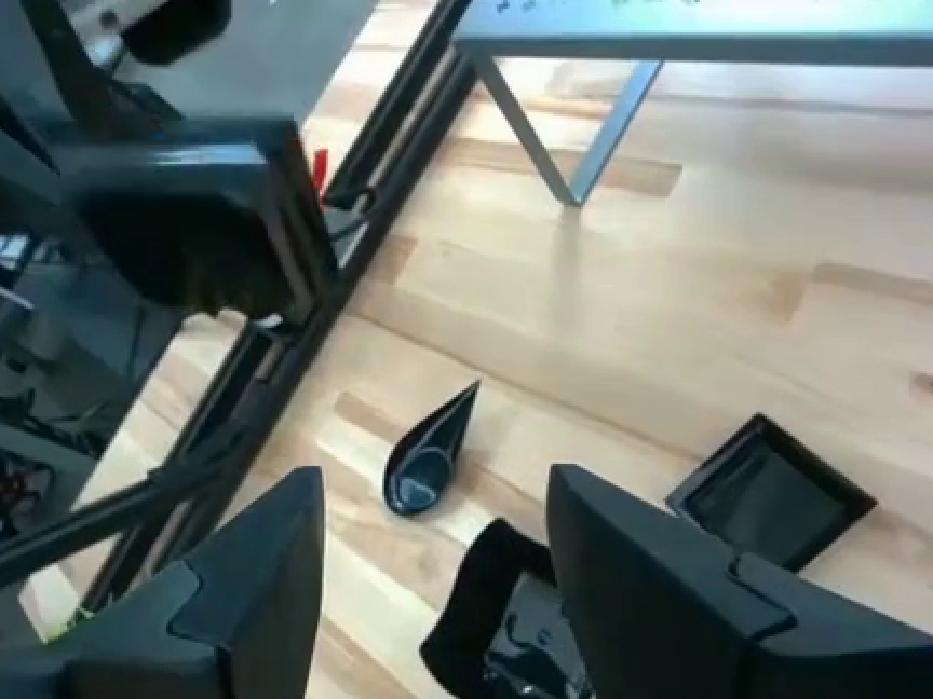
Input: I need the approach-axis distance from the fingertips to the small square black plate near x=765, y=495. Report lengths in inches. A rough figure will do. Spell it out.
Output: seven inches
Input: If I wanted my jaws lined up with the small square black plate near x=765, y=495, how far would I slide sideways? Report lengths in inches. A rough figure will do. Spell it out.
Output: seven inches to the right
